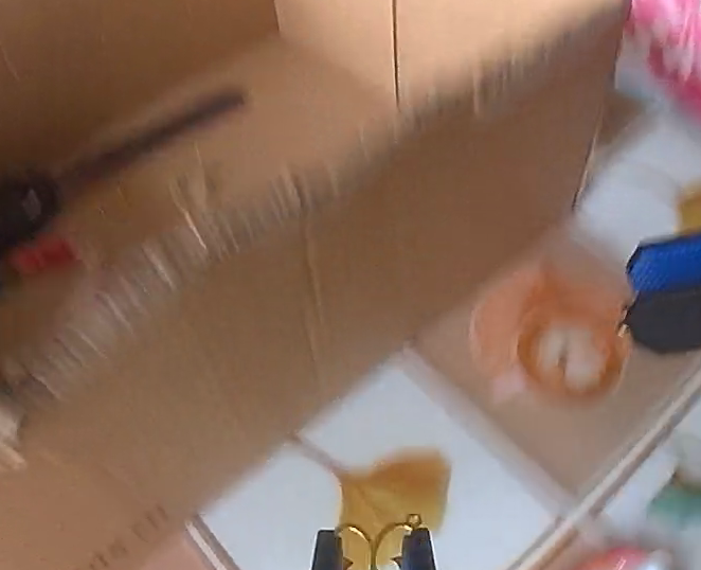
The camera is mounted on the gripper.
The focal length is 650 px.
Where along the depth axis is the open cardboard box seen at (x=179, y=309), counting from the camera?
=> The depth is 133 millimetres.
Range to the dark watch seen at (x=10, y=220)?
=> Approximately 272 millimetres.
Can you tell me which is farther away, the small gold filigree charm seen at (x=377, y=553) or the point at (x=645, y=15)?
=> The point at (x=645, y=15).
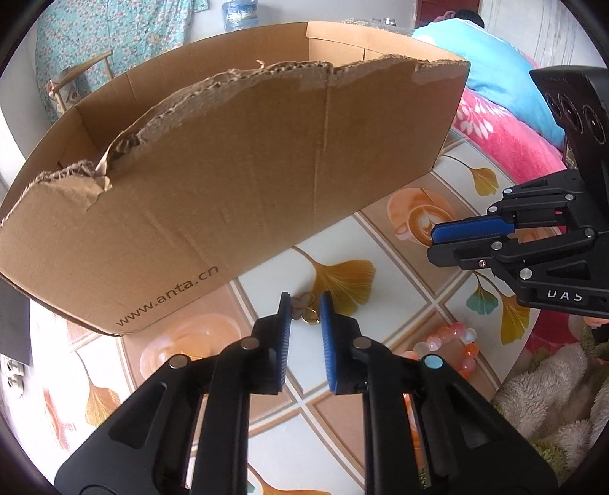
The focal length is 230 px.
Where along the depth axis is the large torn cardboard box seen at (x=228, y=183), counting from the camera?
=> The depth is 83 millimetres.
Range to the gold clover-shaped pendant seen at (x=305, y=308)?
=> Approximately 129 millimetres.
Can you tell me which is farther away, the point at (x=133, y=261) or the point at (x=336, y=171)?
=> The point at (x=336, y=171).
